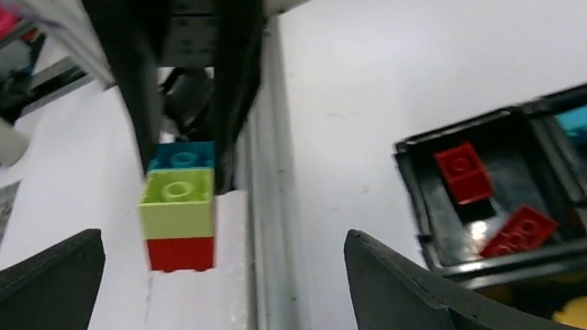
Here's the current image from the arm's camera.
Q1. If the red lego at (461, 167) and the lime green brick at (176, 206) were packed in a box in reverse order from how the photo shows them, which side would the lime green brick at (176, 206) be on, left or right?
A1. right

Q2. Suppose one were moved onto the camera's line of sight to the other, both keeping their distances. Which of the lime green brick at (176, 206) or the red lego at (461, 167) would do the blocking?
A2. the lime green brick

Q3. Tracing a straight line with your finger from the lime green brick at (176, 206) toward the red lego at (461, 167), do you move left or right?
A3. right

